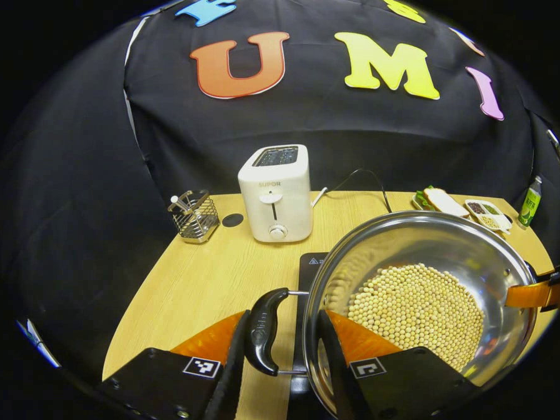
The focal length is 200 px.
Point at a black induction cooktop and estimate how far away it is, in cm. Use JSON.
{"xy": [311, 265], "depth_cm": 27.3}
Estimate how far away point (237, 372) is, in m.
0.07
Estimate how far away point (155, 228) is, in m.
0.60
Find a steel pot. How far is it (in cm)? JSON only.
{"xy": [443, 244], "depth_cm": 19.9}
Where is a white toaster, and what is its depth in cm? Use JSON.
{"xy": [275, 190], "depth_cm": 30.9}
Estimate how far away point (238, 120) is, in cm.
48.9
